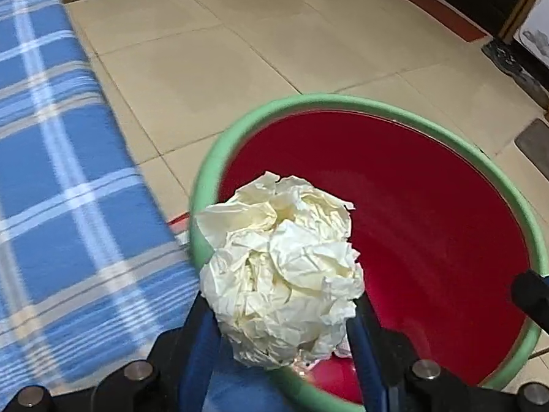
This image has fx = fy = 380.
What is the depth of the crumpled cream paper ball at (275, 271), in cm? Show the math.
True span: about 4.7 cm
Edge pixels: (200, 284), (358, 257)
Span in pixels = sqrt((358 - 200)^2 + (284 - 257)^2) = 160 px
Distance = focal length * true span / span in pixels = 380 * 4.7 / 160 = 11.2 cm
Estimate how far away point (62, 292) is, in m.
0.134
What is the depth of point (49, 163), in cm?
16.5
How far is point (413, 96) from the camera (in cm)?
132.4
